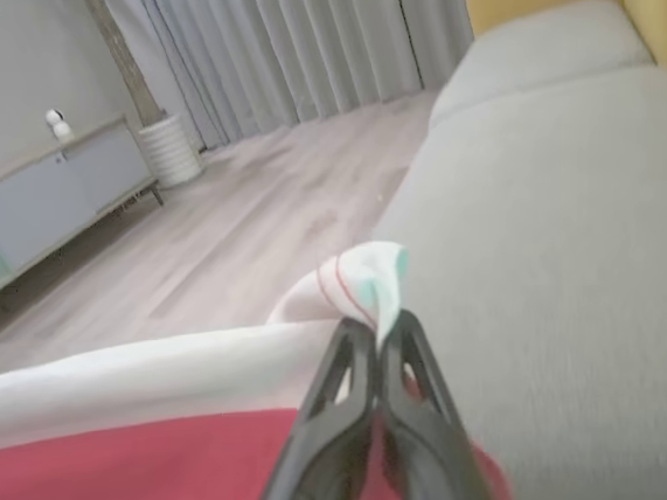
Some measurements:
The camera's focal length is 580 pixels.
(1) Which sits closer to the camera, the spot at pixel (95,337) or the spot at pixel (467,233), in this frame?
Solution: the spot at pixel (467,233)
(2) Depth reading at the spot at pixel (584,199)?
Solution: 74.6 centimeters
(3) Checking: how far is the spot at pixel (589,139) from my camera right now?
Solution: 93.7 centimeters
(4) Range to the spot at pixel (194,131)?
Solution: 413.5 centimeters
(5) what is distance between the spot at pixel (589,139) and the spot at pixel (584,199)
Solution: 24.0 centimeters
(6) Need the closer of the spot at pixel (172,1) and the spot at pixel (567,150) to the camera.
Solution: the spot at pixel (567,150)
